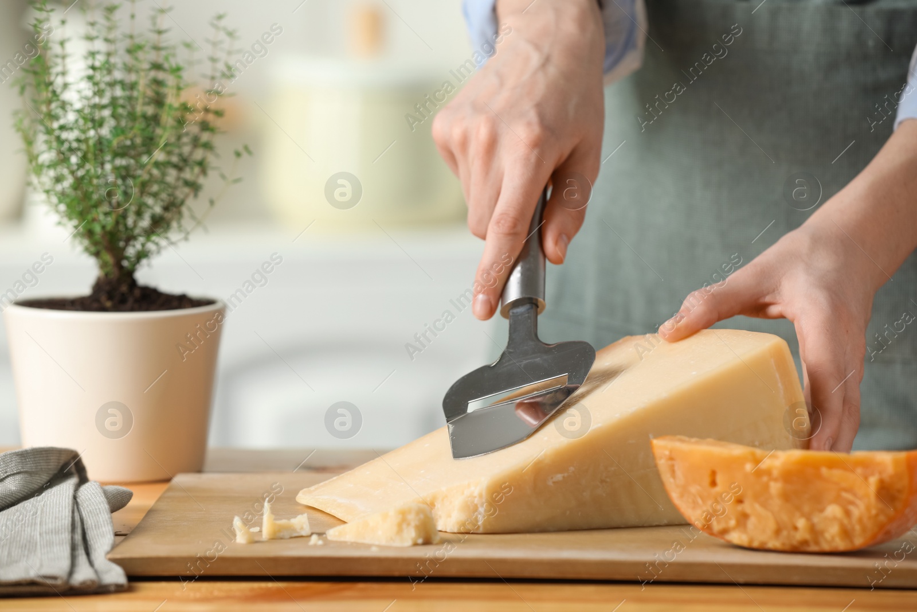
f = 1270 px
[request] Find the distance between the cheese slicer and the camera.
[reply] 25.2 in
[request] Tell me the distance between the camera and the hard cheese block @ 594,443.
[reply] 23.6 in
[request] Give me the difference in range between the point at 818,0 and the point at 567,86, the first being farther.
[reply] 5.8 in
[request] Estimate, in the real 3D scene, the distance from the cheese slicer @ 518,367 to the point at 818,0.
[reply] 14.0 in
